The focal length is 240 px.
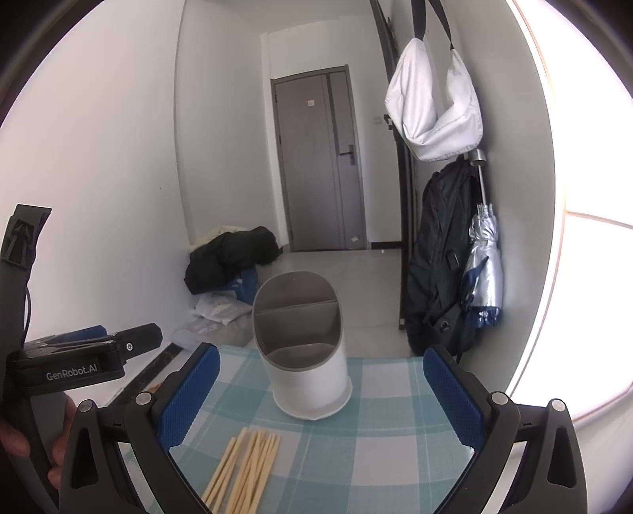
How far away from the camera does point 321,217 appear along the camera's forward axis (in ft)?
8.297

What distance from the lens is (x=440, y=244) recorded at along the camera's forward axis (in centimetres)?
41.3

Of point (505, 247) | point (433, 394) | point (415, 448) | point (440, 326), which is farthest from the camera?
point (440, 326)

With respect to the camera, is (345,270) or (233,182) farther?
(345,270)

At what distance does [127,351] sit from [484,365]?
582mm

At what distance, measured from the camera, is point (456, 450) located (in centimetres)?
20.0

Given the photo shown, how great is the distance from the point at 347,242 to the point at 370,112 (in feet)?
4.605

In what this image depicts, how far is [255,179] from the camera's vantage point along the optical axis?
204.1cm

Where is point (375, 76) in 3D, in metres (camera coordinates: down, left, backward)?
(-1.978, -0.518, -1.792)

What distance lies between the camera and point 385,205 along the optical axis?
2323mm

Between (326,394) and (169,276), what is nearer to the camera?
(326,394)

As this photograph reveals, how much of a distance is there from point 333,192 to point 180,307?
5.996 feet

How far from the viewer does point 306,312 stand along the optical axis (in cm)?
30.1

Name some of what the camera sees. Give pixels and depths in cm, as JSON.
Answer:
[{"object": "chopsticks", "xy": [245, 470], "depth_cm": 20.8}, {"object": "umbrella", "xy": [485, 268], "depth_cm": 35.7}, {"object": "tablecloth", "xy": [387, 435], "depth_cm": 24.8}, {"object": "holder", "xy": [307, 356], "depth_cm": 27.2}]

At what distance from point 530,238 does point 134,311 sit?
4.309 ft

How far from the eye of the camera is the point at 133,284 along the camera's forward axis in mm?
847

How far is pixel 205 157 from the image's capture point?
4.329 feet

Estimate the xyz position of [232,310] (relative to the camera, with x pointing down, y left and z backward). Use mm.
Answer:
(188, 473, -1194)
